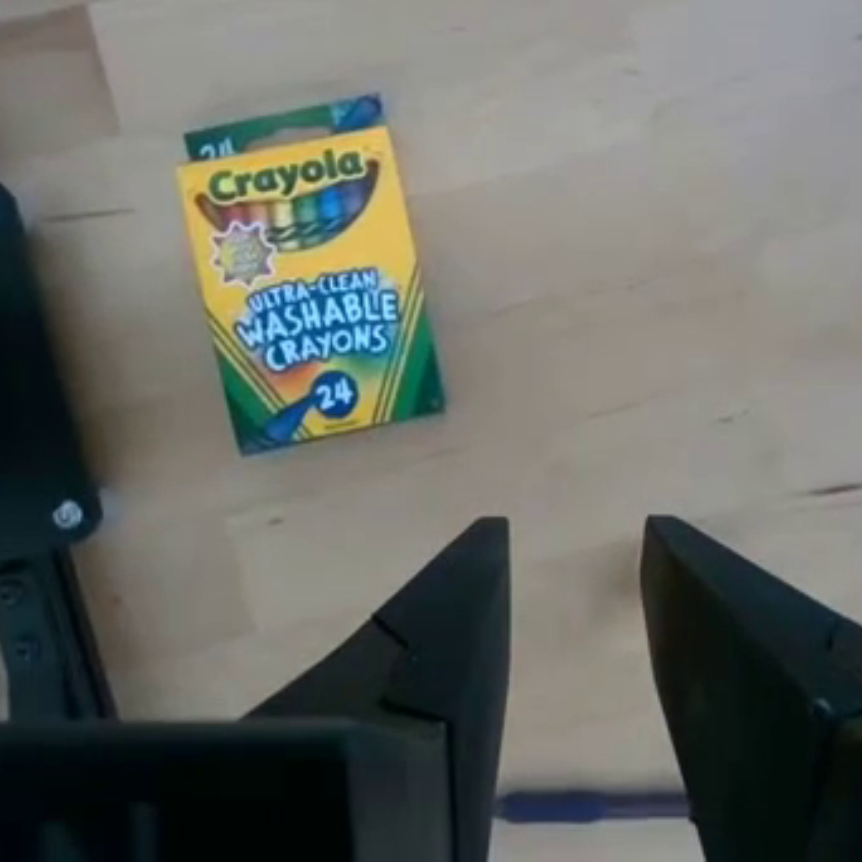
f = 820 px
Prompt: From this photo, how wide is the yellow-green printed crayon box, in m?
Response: 0.074 metres

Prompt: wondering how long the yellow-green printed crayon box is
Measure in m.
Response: 0.121 metres

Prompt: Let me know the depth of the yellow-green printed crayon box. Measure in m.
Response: 0.275 metres

